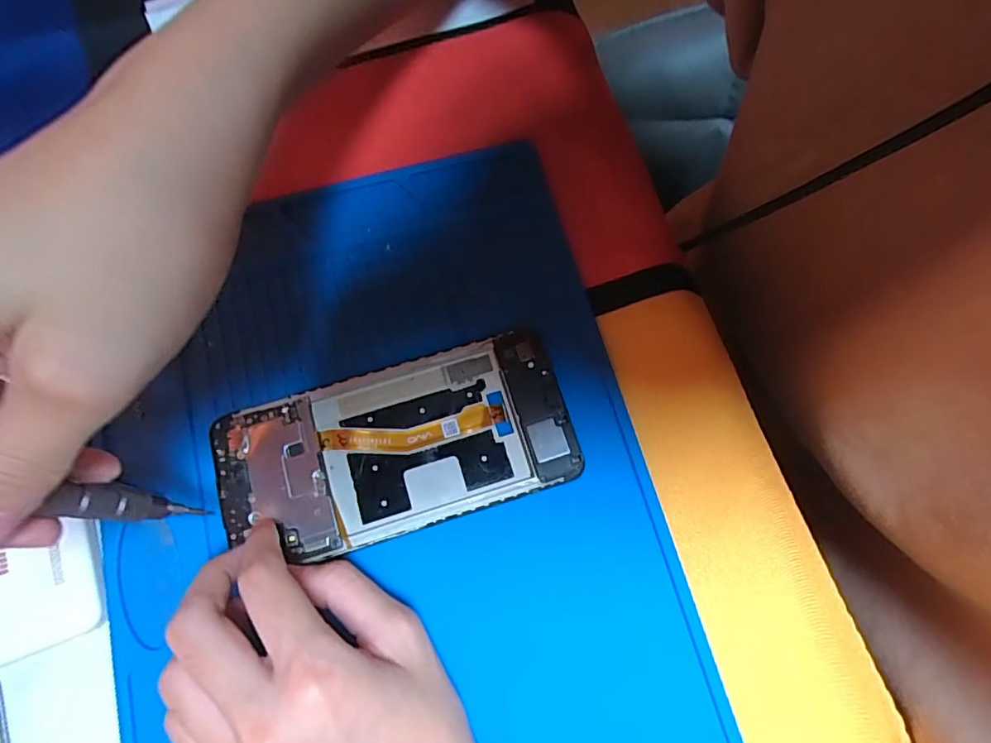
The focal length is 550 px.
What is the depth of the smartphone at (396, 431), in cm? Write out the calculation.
Opposite edges: (219, 504), (564, 403)
Real size across the line of sight ≈ 15.4 cm
Size in pixels = sqrt((564 - 219)^2 + (504 - 403)^2) = 359 px
Distance = focal length * real size / size in pixels = 550 * 15.4 / 359 = 23.6 cm
